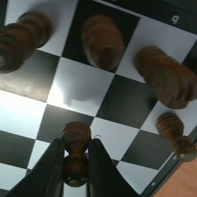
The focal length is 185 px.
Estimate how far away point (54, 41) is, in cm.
9.6
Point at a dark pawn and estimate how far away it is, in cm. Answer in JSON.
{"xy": [76, 133], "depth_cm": 8.8}
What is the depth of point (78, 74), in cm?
10.4
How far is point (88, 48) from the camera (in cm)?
6.5
